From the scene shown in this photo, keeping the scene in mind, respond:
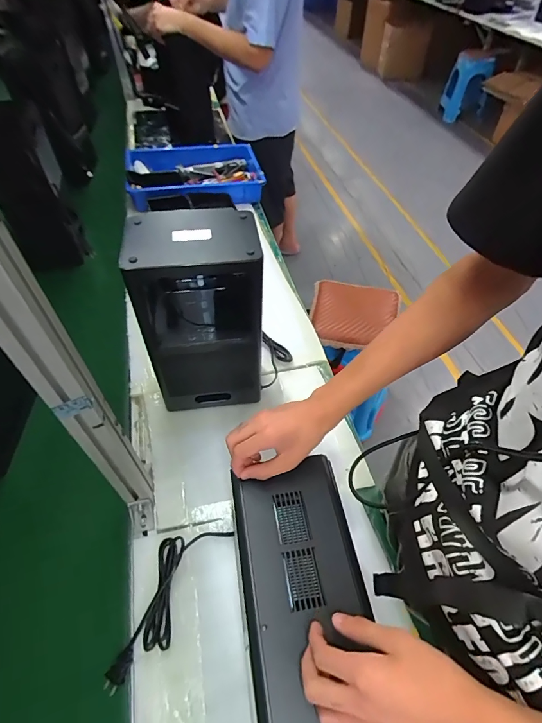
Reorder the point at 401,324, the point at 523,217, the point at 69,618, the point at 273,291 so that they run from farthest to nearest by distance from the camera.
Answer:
1. the point at 273,291
2. the point at 69,618
3. the point at 401,324
4. the point at 523,217

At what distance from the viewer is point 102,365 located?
97.4 centimetres

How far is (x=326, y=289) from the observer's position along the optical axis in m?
1.337

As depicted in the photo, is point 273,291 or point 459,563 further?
point 273,291

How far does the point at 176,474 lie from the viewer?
2.314ft

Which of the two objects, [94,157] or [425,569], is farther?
[94,157]

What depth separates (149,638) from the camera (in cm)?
51.9

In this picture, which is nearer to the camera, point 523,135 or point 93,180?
point 523,135

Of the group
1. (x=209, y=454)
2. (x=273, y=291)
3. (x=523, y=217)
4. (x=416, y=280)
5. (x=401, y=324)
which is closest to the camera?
(x=523, y=217)

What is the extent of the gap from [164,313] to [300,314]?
0.405m

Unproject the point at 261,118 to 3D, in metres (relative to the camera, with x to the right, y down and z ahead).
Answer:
(-0.037, -0.975, 1.535)

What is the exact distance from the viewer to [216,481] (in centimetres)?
69.6

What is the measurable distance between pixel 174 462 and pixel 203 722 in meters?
0.367

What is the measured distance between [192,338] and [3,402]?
0.385 meters

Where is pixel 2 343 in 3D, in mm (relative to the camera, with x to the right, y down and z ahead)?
(-239, -16, 340)

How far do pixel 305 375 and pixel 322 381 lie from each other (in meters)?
0.040

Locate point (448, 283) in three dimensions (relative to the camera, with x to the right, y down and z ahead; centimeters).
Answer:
(19.0, -8.3, 40.9)

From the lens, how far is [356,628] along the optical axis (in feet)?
1.149

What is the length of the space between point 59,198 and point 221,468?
2.536 feet

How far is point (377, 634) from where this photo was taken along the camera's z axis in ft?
1.099

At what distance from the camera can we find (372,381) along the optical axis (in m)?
0.453

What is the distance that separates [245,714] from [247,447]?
14.28 inches

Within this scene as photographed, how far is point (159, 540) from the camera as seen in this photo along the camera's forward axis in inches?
24.47
